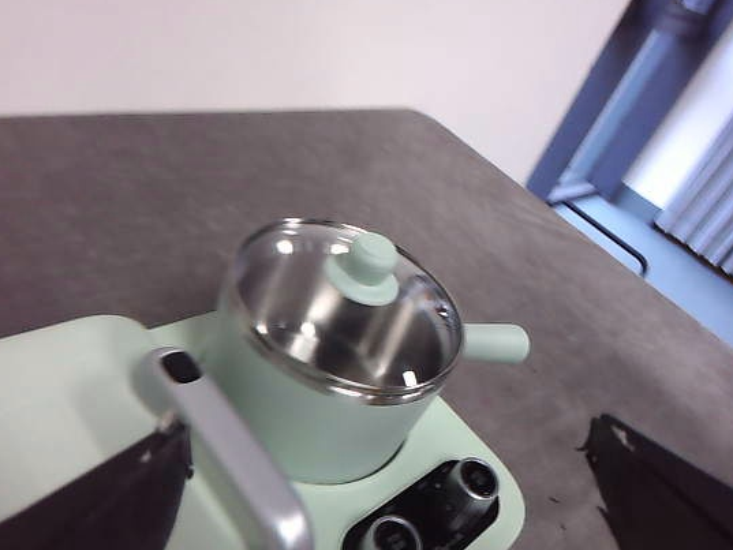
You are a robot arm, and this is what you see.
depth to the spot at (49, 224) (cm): 56.3
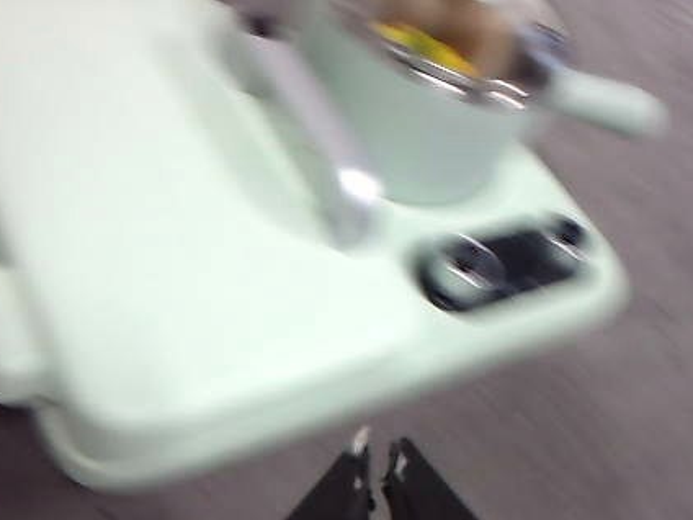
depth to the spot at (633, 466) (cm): 44.2
